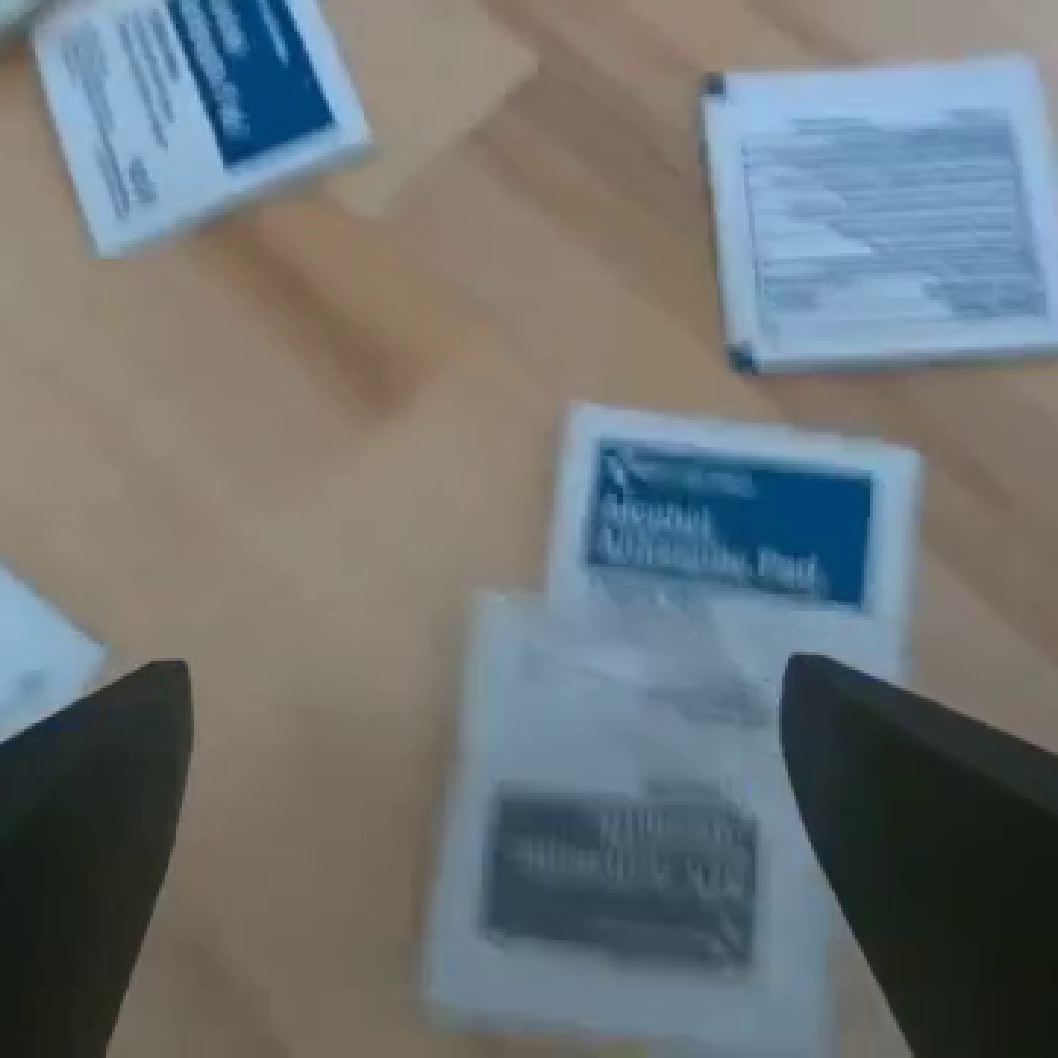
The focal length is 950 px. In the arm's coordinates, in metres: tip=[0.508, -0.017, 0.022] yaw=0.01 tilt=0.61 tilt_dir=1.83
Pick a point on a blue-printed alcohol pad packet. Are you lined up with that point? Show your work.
Blue-printed alcohol pad packet: pixel (198, 86)
Going straight down, the gripper lands at: (510, 706)
Offset right in the picture: about -0.051 m
Offset up in the picture: about 0.106 m
Picture right, in the arm's axes = (cos(yaw), sin(yaw)) = (cos(0.01), sin(0.01)) = (1.000, 0.010)
Picture up, in the arm's axes = (-sin(yaw), cos(yaw)) = (-0.010, 1.000)
Move = offset right * picture right + offset up * picture up = -0.051 * (1.000, 0.010) + 0.106 * (-0.010, 1.000) = (-0.052, 0.105) m
Goal = tip + move = (0.508, -0.017) + (-0.052, 0.105) = (0.456, 0.088) m
Distance to move = sqrt((-0.052)^2 + 0.105^2) = 0.117 m
Lined up (within 0.02 m)? 0.117 >= 0.02, so no
